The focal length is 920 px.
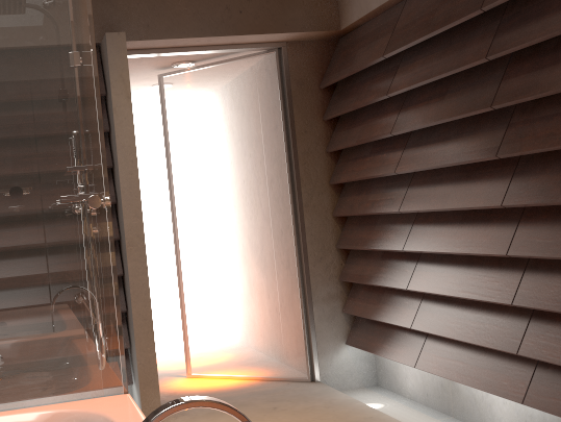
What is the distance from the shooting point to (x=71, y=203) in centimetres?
287

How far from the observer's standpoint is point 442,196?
4.11m

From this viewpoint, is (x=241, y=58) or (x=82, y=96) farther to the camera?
(x=241, y=58)

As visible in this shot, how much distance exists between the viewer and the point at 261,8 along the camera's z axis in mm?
5115

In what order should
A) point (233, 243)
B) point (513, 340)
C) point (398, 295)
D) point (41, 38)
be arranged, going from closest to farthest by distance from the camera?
point (41, 38)
point (513, 340)
point (398, 295)
point (233, 243)

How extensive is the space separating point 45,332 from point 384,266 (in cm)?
242

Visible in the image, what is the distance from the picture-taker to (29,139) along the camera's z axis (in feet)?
9.33

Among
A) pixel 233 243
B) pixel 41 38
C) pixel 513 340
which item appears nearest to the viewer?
pixel 41 38

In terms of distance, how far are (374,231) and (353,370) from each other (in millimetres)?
968

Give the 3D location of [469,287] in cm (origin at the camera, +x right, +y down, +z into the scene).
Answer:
(80, 32, 393)

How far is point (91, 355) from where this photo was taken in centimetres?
288

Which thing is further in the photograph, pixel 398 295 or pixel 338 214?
pixel 338 214

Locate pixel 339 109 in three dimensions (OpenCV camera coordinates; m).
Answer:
(0.33, -0.57, 5.19)

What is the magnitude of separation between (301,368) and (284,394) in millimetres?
345

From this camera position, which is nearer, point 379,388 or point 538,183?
point 538,183

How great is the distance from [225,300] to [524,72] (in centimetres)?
285

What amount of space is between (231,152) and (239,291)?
0.85 m

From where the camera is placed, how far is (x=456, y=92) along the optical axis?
396cm

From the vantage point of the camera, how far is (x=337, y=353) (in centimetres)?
545

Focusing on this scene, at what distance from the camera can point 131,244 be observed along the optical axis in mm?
4636

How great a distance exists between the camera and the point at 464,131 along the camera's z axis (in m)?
3.94

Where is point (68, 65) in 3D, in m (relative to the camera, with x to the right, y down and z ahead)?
(-0.67, -0.46, 2.88)

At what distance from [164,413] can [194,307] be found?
4.56 meters
